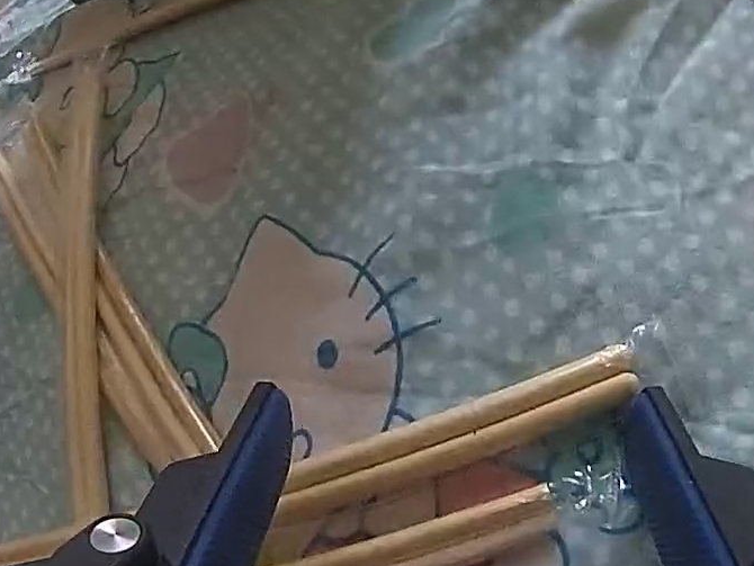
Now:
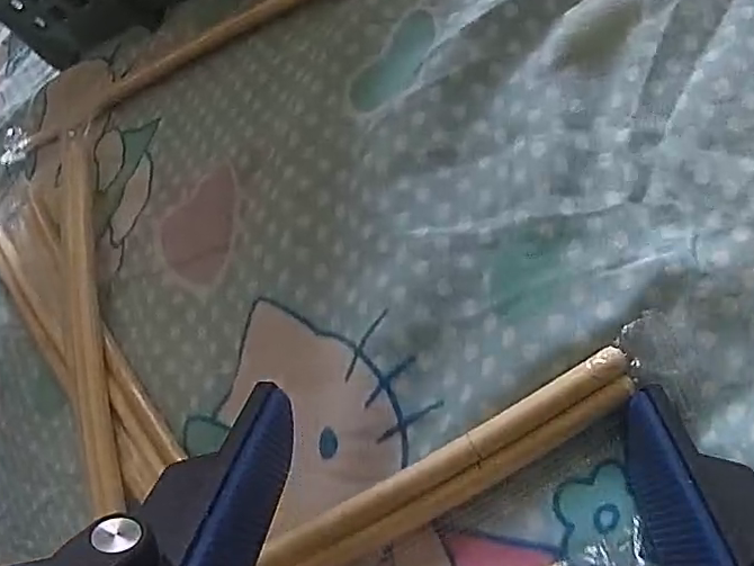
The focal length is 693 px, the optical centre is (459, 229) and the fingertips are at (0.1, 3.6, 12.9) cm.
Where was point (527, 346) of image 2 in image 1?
[526, 276]
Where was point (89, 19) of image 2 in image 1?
out of view
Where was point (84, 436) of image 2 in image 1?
[65, 340]
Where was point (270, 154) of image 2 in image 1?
[288, 91]
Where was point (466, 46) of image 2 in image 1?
[485, 13]
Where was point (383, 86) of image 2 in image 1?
[402, 41]
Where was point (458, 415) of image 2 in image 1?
[456, 336]
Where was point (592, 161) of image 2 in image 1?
[592, 123]
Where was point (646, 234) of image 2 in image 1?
[637, 188]
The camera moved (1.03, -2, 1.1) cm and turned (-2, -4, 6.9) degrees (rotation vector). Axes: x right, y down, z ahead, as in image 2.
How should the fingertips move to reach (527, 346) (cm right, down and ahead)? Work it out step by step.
Match in image 1: (526, 276)
Lens distortion: small
Without the rotation = (526, 276) rotated by (2, 4, -6.9) degrees = (579, 241)
Disparity in y = 241 - 346 = -105 px
Pixels from centre = 241 - 229 = 12 px
Depth = (focal length × move down - pixels from centre × move ahead) / disparity = (693 × (-2) - 12 × 1.1) / (-105) = (-1386 - 13.2) / (-105) = -1399.2 / (-105) = 13.3 cm
Right of the camera = (x - centre x) × depth / focal length = (527 - 459) × 13.3 / 693 = 1.3 cm
Down from the camera = (y - centre y) × depth / focal length = (346 - 229) × 13.3 / 693 = 2.2 cm
From the fingertips = (right, down, depth) - fingertips = (1.3, 2.2, 13.3) - (0.1, 3.6, 12.9) = (1.2, -1.4, 0.4) cm
Is that point where the fingertips would close? maybe
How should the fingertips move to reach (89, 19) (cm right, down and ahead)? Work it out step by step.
Match in image 1: out of view, so can't triangulate
Estimated depth ≈ 24.1 cm
Right of the camera ≈ -14.9 cm
Down from the camera ≈ -8.5 cm
From the fingertips = (right, down, depth) - fingertips = (-14.9, -8.5, 24.1) - (0.1, 3.6, 12.9) = (-15.0, -12.1, 11.2) cm
Is that point where the fingertips would close? no
